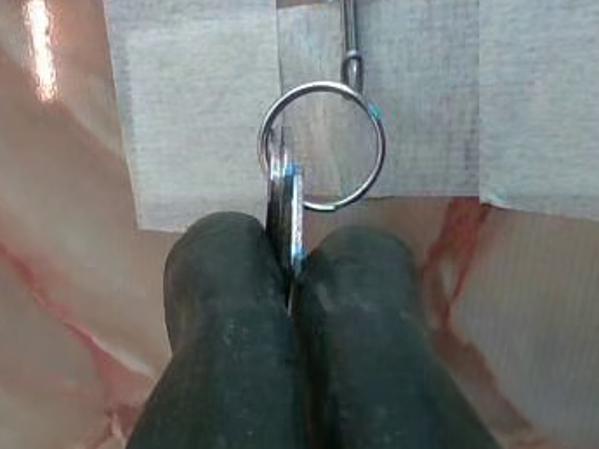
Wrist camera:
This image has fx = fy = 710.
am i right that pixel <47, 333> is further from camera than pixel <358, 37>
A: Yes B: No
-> A
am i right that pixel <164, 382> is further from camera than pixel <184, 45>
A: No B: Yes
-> A
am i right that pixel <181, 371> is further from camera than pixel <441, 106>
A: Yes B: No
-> B
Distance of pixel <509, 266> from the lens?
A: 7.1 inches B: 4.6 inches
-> B
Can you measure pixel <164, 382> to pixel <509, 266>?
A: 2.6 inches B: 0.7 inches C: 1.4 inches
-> A
